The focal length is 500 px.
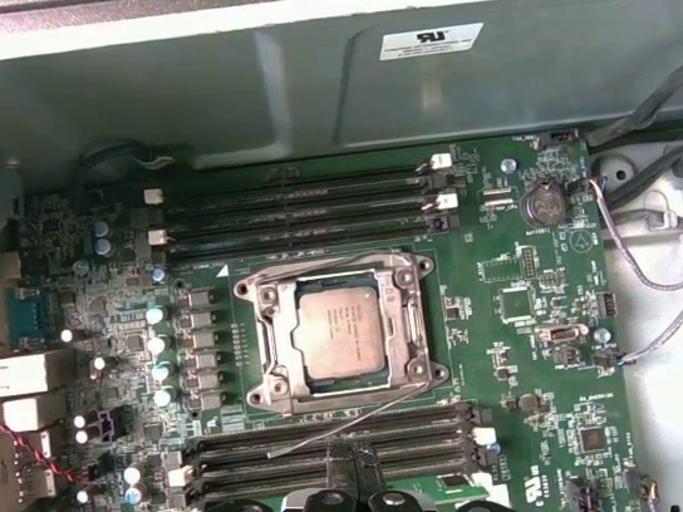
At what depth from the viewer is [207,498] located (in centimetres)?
23.9

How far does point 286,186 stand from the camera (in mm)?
258

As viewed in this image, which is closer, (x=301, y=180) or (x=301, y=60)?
(x=301, y=60)

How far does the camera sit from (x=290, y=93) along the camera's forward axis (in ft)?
0.597

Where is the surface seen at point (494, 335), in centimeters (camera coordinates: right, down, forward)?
(7.9, 4.1, 26.0)

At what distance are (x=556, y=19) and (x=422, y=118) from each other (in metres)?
0.082

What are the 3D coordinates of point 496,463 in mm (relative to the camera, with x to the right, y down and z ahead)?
(79, 106, 255)

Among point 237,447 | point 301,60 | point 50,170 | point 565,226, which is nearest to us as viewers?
point 301,60

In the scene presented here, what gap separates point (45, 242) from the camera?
24.9 cm

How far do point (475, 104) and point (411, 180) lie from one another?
52 mm

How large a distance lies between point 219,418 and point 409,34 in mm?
196

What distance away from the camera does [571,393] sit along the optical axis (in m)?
0.260

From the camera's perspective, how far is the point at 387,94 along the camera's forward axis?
0.196 m

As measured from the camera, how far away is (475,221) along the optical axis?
265mm

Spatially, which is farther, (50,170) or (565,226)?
(565,226)

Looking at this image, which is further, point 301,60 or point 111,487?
point 111,487

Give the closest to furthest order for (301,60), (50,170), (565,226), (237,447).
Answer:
(301,60), (50,170), (237,447), (565,226)

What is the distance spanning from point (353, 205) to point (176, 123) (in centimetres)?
9.7

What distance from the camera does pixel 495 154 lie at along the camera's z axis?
26.8 centimetres

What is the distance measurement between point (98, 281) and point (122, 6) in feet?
0.567

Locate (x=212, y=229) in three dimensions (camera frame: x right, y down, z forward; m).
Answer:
(-0.066, -0.014, 0.254)

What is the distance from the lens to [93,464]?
22.8 cm

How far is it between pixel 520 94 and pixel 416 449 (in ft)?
0.571
